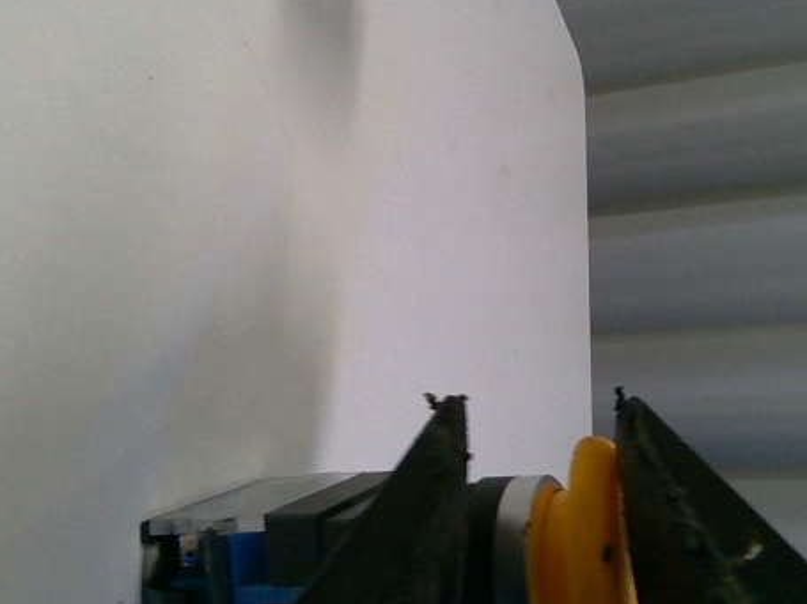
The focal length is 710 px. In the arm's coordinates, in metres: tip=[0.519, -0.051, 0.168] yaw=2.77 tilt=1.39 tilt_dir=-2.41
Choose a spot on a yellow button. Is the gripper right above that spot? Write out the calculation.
Yellow button: pixel (584, 562)
Spot straight below the gripper: (147, 455)
Gap right in the image ≈ -0.003 m
Gap up in the image ≈ -0.020 m
Image right, in the arm's axes = (cos(yaw), sin(yaw)) = (cos(2.77), sin(2.77)) = (-0.932, 0.363)
Image up, in the arm's axes = (-sin(yaw), cos(yaw)) = (-0.363, -0.932)
Move = gap right × image right + gap up × image up = -0.003 × (-0.932, 0.363) + (-0.020) × (-0.363, -0.932) = (0.010, 0.018) m
Target = tip + move = (0.519, -0.051) + (0.010, 0.018) = (0.529, -0.033) m
Distance to move = √(0.010² + 0.018²) = 0.021 m
Lined up (within 0.02 m)? 0.021 ≥ 0.02, so no
